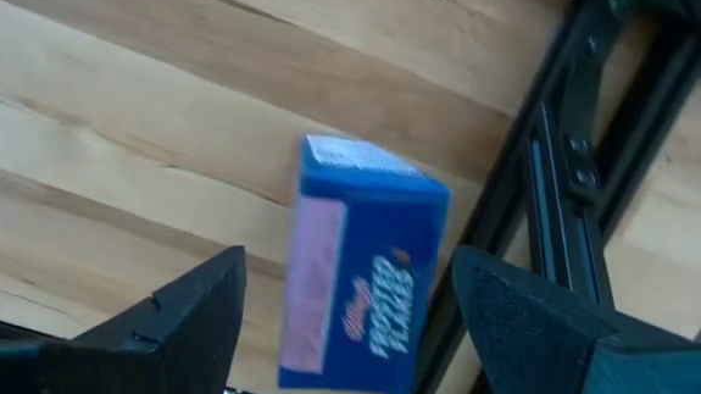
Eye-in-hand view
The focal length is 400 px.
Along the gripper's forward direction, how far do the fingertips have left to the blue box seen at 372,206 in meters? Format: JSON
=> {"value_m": 0.016}
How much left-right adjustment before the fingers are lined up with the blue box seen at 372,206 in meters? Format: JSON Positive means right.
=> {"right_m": 0.006}
